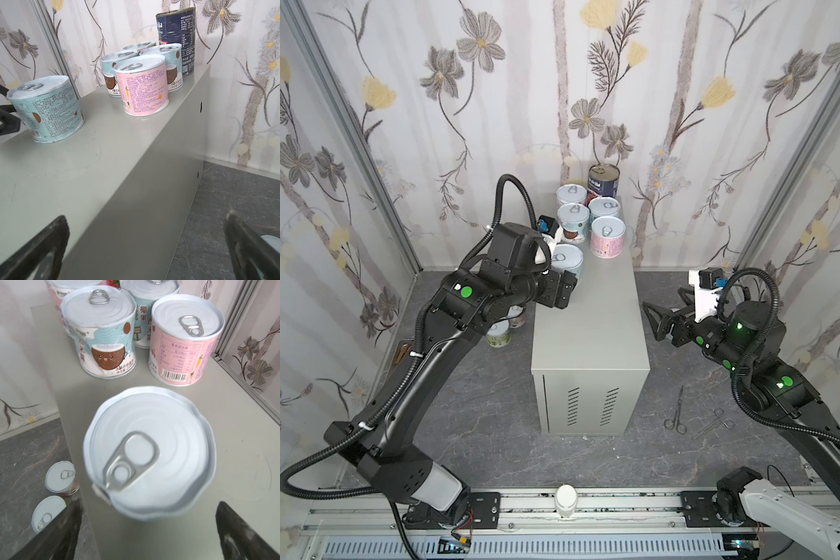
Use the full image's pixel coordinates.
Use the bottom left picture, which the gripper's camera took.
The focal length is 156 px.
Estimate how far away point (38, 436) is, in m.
0.520
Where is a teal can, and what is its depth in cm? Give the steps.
Pixel: (150, 449)
Edges: (137, 386), (161, 516)
Size in the image = √((161 − 137)² + (516 − 386)²) = 132 px
Physical size ≈ 7.4 cm
Depth = focal length × physical size / size in the image = 156 × 7.4 / 132 = 8.7 cm
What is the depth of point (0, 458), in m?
0.478
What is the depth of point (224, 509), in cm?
8.5
